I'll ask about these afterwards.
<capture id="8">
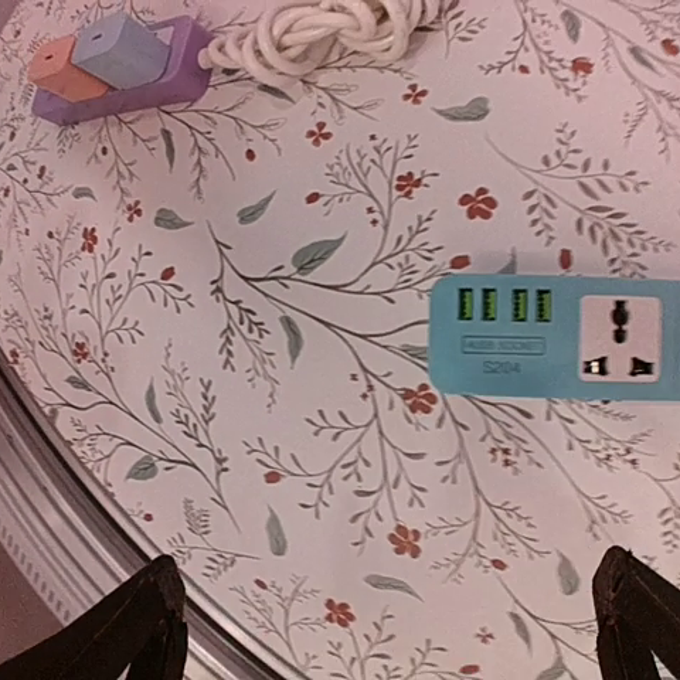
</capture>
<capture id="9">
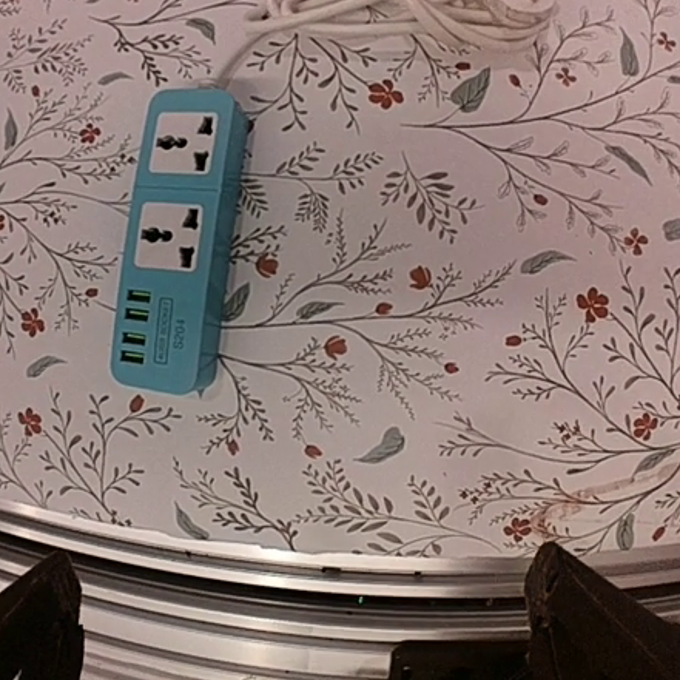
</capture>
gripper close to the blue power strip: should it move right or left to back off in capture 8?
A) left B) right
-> A
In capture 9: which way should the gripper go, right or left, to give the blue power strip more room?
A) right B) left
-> A
